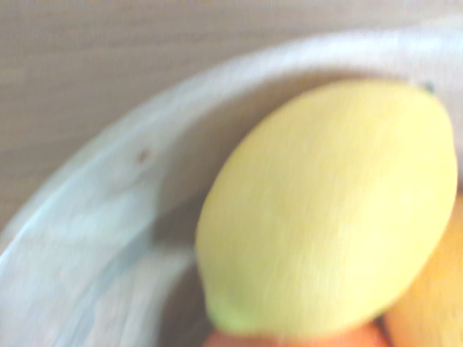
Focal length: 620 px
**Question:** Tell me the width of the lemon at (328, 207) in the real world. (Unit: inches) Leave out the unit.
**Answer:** 2.9

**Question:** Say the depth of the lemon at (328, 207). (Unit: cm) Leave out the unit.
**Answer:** 16.9

